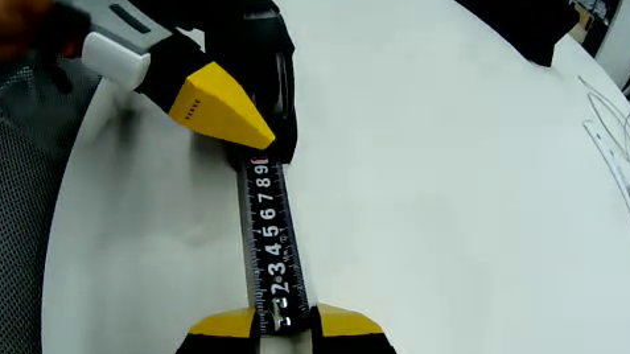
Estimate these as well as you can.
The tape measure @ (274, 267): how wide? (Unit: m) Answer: The tape measure @ (274, 267): about 0.024 metres.
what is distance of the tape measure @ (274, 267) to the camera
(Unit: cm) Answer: The camera is 12.4 centimetres from the tape measure @ (274, 267).
